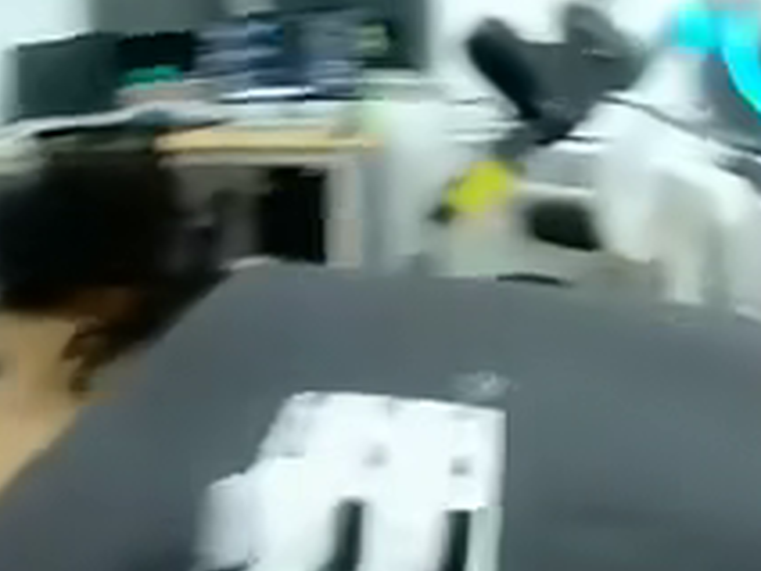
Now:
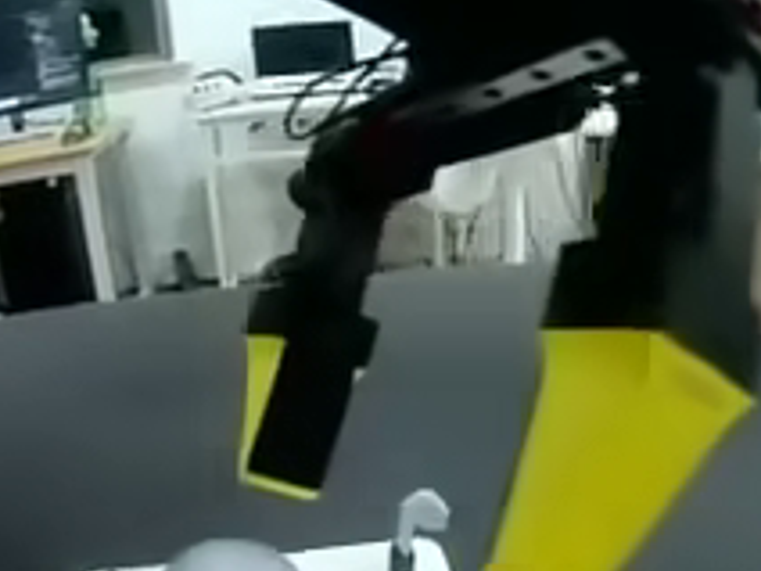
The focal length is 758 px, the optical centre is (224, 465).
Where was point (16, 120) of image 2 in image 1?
[291, 108]
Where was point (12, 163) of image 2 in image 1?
[281, 146]
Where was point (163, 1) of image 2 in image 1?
[436, 27]
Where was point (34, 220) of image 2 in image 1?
[295, 200]
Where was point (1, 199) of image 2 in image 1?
[269, 176]
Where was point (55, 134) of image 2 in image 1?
[324, 127]
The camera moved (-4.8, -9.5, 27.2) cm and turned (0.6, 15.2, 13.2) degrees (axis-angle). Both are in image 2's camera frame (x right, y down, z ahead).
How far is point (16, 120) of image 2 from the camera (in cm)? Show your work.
Same point in image 1: (291, 108)
Lens distortion: too large to triangulate
Depth by eye ≈ 224.9 cm
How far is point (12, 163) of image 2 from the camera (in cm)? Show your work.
Same point in image 1: (281, 146)
Lens distortion: too large to triangulate
Depth by eye ≈ 190.7 cm
